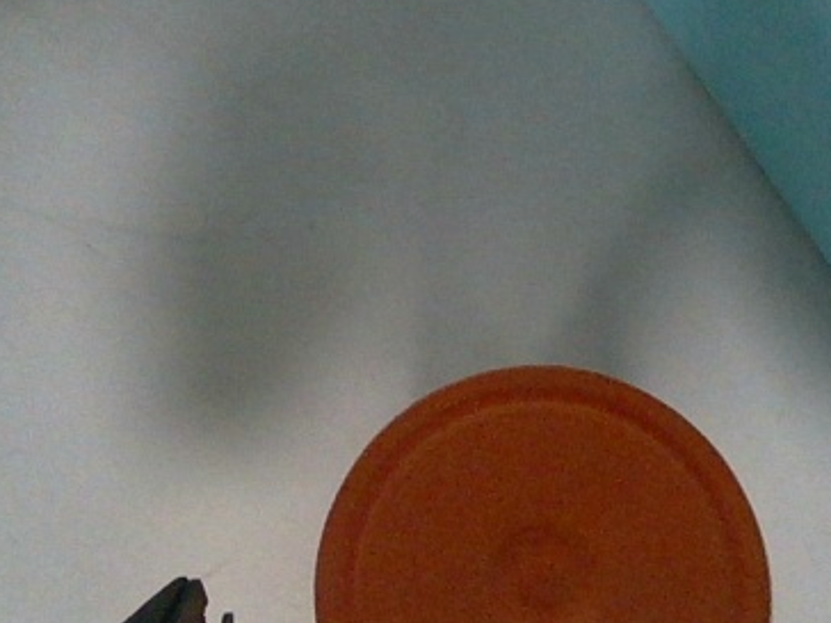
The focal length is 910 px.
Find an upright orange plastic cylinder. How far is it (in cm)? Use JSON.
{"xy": [544, 596], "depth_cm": 9.3}
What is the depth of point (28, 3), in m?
0.20
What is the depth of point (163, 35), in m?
0.20
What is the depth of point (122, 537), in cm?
17.2
